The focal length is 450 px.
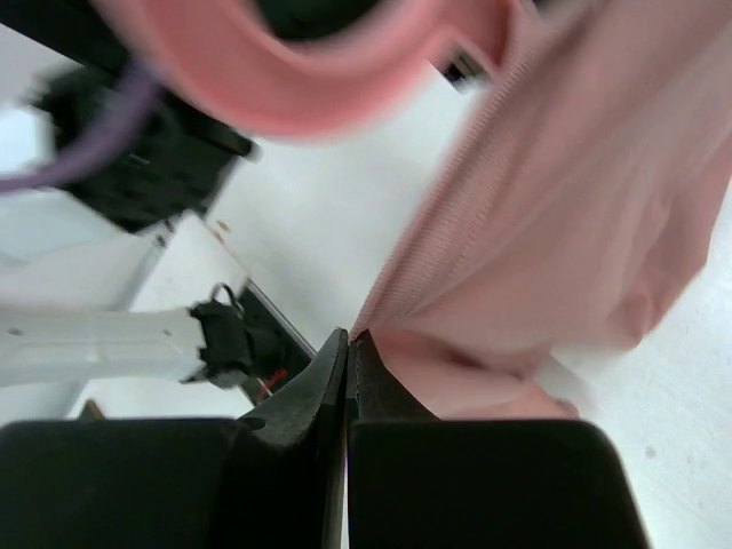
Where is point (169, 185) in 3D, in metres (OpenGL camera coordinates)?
(-0.095, 0.044, -0.215)

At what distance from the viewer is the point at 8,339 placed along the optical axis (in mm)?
333

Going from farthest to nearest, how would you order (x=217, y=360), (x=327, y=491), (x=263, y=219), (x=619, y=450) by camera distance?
(x=263, y=219) → (x=217, y=360) → (x=619, y=450) → (x=327, y=491)

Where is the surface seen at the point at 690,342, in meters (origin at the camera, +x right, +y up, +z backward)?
(0.265, -0.053, -0.368)

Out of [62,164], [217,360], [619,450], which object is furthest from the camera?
[217,360]

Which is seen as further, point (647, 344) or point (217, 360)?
point (217, 360)

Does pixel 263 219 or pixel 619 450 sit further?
pixel 263 219

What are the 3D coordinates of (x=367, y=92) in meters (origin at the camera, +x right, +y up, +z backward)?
(0.000, 0.039, -0.094)

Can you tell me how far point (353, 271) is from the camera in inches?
21.68

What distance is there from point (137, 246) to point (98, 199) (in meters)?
0.617

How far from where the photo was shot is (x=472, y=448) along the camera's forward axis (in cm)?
3.3

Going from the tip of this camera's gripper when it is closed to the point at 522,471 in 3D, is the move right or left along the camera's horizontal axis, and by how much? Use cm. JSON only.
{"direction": "right", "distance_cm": 1.6}

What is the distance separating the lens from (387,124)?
559 millimetres

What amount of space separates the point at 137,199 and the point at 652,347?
40.1cm

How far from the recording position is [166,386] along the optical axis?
0.697 meters

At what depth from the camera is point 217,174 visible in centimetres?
21.9

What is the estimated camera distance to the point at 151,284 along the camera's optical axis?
754 mm

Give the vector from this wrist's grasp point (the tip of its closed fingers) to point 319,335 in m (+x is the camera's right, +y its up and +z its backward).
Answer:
(-0.055, -0.053, -0.413)

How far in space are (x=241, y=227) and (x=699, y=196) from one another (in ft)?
1.791

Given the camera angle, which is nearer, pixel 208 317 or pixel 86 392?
pixel 208 317

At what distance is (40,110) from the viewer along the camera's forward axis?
0.209m

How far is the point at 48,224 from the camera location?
22.0 centimetres

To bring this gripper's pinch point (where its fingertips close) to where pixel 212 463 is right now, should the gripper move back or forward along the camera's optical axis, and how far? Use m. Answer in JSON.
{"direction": "back", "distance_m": 0.117}

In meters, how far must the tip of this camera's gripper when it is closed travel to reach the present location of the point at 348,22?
0.112

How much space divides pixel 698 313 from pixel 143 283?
77.2 centimetres

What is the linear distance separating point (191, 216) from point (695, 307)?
0.671m

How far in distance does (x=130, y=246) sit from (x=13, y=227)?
588 millimetres
